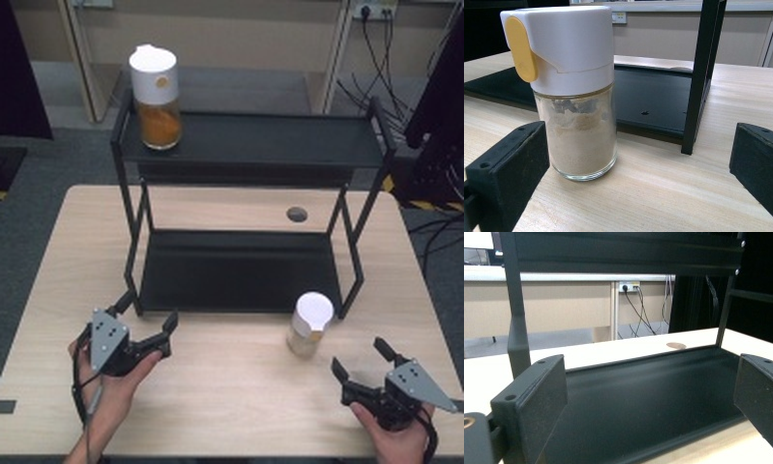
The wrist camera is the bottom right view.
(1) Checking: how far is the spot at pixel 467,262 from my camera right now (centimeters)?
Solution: 340.8 centimeters
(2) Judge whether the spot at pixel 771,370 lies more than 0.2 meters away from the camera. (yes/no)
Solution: no
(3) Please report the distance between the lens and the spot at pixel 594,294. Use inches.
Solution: 62.3 inches
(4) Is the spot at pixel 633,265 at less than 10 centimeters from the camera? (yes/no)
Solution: no
